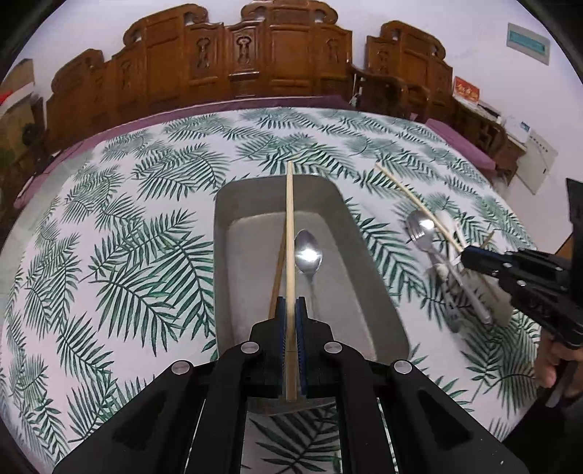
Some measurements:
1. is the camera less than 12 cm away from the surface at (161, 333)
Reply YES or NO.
NO
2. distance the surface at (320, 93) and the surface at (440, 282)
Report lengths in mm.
That's roughly 1210 mm.
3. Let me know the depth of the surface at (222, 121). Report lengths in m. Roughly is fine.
Its depth is about 0.47 m.
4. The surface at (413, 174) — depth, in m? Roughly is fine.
I'd say 0.36 m.
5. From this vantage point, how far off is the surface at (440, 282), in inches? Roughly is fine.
Around 9 in.
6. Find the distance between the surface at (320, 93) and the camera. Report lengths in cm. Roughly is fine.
It's 103 cm away.
